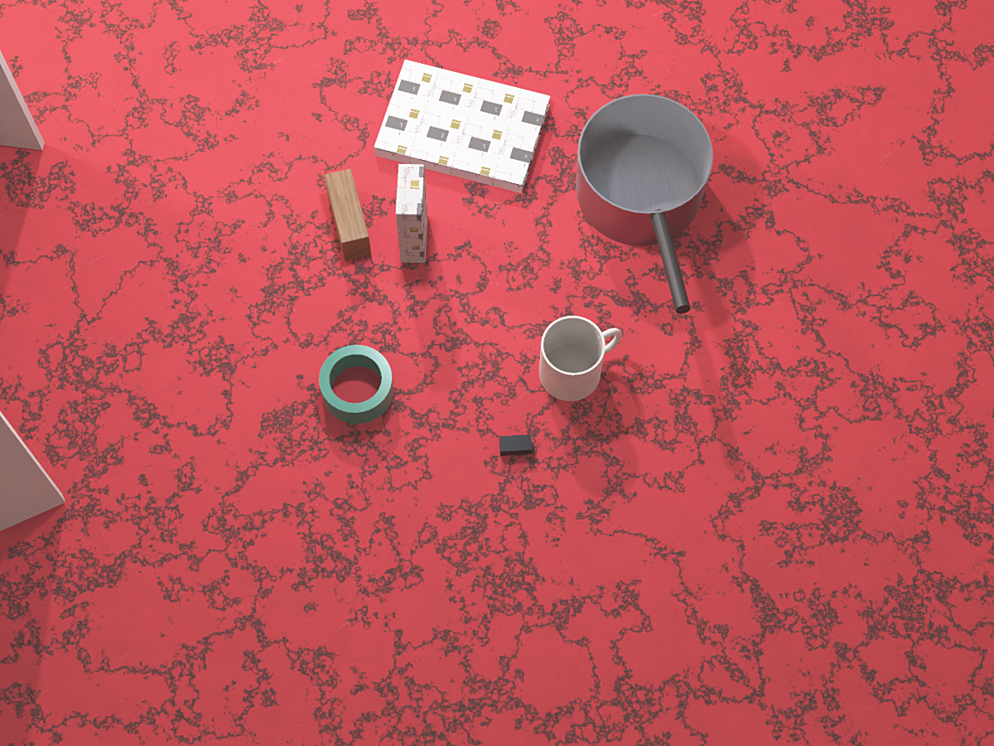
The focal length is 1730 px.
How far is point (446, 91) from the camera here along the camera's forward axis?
106.17 inches

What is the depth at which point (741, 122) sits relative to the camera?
2712 millimetres

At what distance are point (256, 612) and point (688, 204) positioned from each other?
2.816 feet

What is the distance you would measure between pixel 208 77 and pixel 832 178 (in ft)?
3.252

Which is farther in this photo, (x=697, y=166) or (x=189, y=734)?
(x=697, y=166)

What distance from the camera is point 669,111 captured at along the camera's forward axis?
261.8 centimetres

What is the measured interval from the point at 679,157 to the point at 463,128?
1.108ft

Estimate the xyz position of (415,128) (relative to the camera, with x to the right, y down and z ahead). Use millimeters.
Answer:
(-126, -378, 2672)

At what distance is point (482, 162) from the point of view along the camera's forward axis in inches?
104.37

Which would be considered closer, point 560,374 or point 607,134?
point 560,374

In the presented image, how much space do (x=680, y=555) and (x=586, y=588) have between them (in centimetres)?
14.3

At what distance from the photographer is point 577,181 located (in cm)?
261.3

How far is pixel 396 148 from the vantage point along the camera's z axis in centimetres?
265.9

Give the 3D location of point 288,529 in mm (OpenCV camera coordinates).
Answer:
(-296, 222, 2464)

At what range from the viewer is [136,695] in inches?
93.51

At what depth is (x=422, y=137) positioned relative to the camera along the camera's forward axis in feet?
8.749
